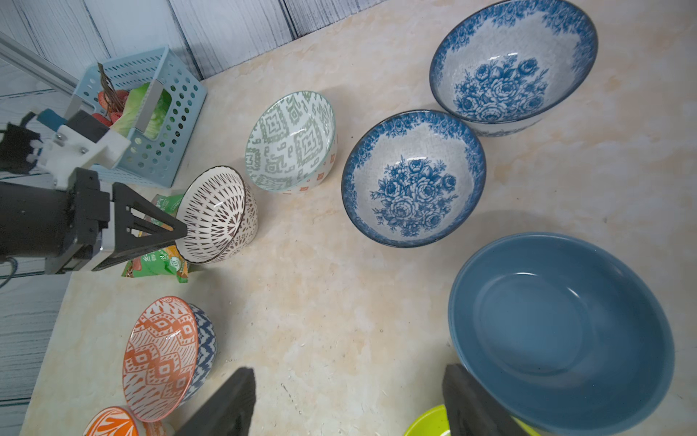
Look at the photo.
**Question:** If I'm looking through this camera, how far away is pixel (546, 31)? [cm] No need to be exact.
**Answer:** 22 cm from the camera.

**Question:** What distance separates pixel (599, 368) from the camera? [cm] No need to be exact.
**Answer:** Somewhere near 16 cm.

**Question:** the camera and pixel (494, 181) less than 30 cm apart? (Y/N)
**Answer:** Y

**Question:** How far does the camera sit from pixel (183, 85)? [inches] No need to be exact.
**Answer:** I'd estimate 16 in.

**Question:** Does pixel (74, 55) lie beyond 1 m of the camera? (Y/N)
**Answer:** N

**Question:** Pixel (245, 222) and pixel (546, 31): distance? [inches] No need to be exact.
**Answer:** Close to 13 in.

